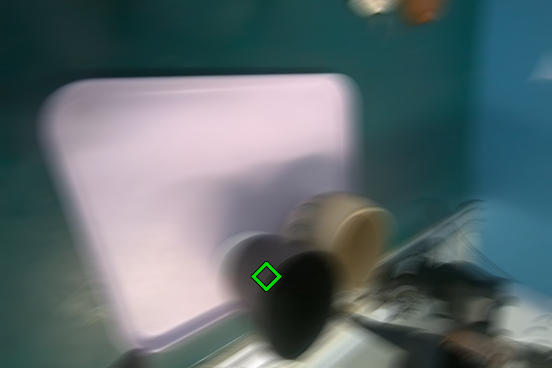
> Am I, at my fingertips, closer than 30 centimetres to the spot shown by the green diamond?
yes
